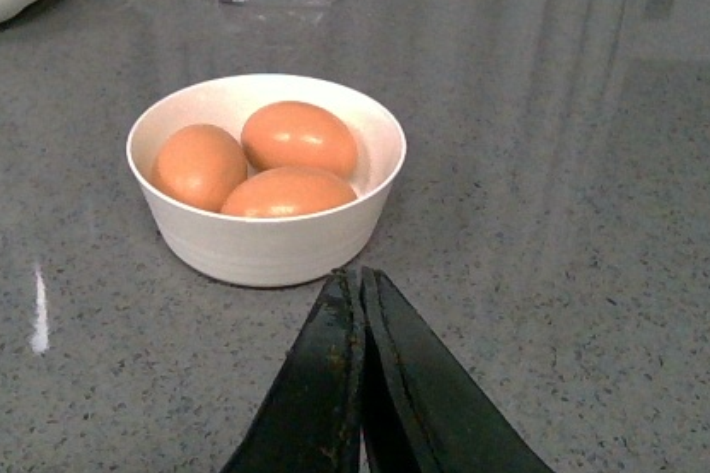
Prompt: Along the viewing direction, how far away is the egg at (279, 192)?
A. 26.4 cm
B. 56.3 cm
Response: A

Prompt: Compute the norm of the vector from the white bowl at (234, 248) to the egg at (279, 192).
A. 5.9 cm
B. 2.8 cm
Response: B

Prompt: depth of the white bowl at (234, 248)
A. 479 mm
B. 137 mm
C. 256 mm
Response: C

